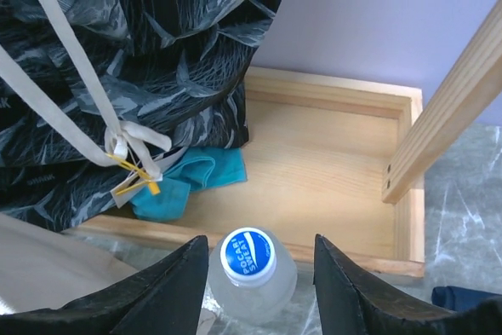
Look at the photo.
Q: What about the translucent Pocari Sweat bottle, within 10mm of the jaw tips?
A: no
